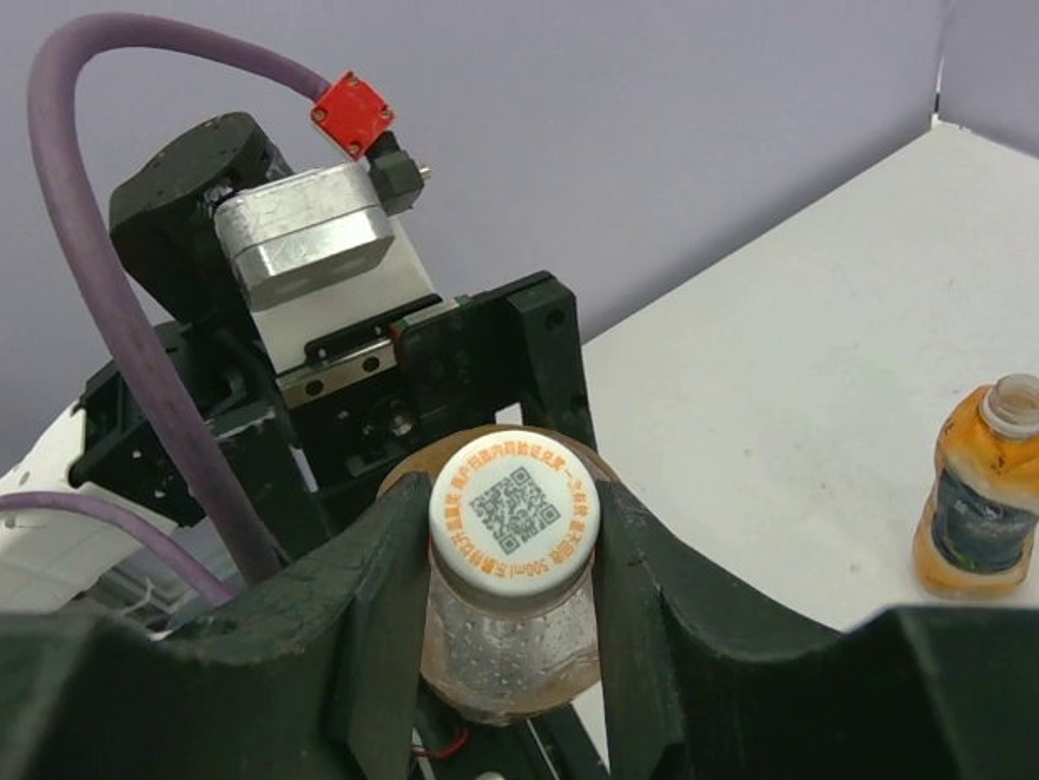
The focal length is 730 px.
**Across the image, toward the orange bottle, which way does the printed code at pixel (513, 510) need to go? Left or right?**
Right.

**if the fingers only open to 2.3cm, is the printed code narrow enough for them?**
Yes.

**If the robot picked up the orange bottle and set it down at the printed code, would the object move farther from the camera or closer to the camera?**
Closer.

